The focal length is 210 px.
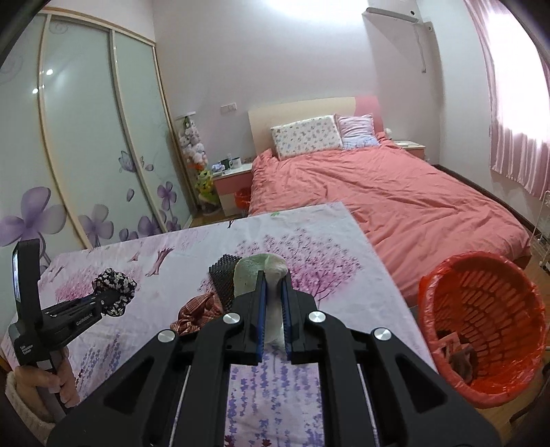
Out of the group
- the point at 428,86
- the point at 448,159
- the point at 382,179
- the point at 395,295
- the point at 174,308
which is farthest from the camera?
the point at 448,159

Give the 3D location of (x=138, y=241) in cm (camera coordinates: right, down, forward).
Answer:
(-39.0, 4.9, 51.9)

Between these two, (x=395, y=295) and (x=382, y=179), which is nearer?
(x=395, y=295)

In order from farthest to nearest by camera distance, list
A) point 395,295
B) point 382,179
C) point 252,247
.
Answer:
point 382,179
point 252,247
point 395,295

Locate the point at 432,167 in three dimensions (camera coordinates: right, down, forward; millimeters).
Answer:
(1223, -441, 1271)

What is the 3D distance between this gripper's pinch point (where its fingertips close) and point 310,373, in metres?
0.137

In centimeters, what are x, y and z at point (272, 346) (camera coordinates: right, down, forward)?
(-0.2, 14.3, 21.9)

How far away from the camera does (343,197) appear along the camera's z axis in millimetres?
1082

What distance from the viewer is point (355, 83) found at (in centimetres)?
186.3

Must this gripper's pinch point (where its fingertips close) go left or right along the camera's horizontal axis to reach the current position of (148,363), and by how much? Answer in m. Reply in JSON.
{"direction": "left", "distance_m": 0.046}

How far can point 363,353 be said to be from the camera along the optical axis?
0.208 ft

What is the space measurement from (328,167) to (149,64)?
6.997ft

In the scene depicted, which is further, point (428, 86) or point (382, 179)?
point (428, 86)

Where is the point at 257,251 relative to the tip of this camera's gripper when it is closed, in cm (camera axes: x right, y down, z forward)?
(-3.2, 1.4, 25.9)

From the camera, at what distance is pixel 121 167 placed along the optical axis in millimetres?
1220

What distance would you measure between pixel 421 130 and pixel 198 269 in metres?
3.008

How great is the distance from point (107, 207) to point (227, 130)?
4.903 feet

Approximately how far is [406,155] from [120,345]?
81.68 inches

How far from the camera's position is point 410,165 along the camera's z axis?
4.397ft

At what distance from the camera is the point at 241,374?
0.192 metres

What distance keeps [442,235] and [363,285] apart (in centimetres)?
65.1

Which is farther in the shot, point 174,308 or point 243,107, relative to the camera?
point 243,107

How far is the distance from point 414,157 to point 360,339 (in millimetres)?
1934

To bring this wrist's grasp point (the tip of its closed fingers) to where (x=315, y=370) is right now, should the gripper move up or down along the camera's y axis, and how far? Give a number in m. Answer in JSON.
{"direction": "down", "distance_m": 0.118}

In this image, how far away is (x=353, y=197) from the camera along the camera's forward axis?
105.9cm

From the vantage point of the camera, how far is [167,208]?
1.812 m

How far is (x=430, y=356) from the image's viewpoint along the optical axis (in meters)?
0.150
